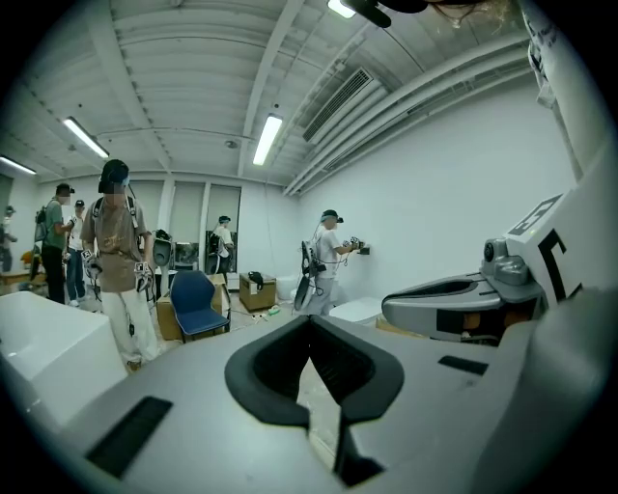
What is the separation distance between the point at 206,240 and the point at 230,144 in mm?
2250

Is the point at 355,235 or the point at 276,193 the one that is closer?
the point at 355,235

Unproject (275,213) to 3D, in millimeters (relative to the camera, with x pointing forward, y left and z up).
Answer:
(3718, 822, 795)

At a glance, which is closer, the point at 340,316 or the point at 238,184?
the point at 340,316

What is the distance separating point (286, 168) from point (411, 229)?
2.89 metres

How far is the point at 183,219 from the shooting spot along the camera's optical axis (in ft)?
9.20

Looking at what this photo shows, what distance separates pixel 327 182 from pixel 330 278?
6.486ft

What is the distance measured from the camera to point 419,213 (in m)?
1.36

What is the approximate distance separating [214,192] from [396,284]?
4045mm

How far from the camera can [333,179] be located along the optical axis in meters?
2.66

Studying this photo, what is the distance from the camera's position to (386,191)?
1713mm

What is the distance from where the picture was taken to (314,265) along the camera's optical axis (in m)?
1.73

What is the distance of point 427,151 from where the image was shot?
1.20 m

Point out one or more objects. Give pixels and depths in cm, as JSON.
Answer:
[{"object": "blue chair", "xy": [198, 302], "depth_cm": 121.4}]

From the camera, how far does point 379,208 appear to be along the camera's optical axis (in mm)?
1827

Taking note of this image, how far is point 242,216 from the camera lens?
3.34 metres

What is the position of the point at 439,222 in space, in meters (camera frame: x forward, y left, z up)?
(1.175, -1.332, 0.220)

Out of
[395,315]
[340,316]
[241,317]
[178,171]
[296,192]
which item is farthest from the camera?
[296,192]
